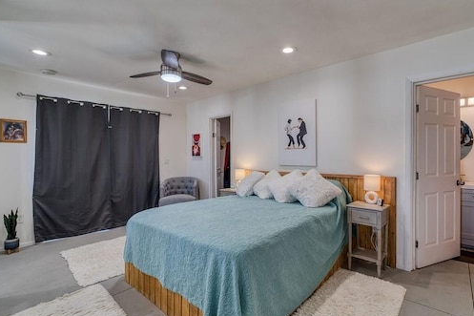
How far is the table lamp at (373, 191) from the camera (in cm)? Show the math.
Endpoints: (372, 174), (372, 204)
Actual size ≈ 35.9 cm
Size in the image = 204 − 174 = 30 px
Focal length ≈ 240 px
Depth = focal length × actual size ÷ size in the image = 240 × 35.9 ÷ 30 = 287.2 cm
